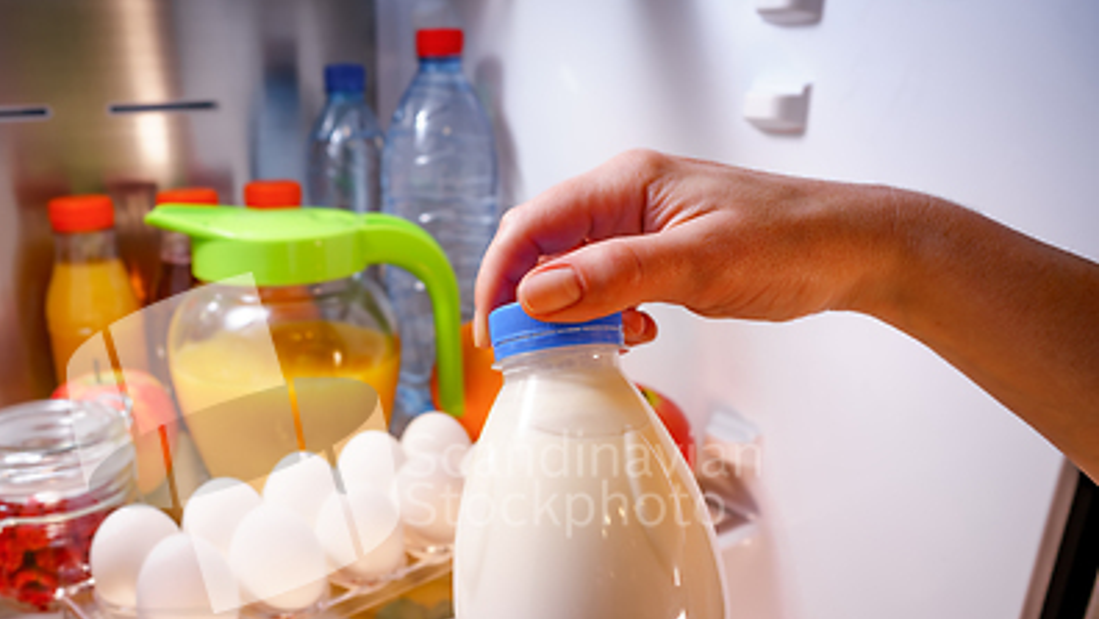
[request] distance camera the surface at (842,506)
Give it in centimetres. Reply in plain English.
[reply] Estimated at 62.0 centimetres.
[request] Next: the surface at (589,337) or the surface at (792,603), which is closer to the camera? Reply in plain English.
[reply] The surface at (589,337) is nearer the lens.
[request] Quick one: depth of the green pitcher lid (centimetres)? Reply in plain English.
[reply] Maybe 64.1 centimetres.
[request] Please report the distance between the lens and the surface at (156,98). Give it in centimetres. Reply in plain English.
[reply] It's roughly 80.1 centimetres from the lens.
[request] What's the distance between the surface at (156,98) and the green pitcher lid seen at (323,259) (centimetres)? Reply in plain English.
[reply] About 24.2 centimetres apart.
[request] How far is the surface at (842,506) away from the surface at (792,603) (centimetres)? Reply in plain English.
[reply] About 7.1 centimetres.
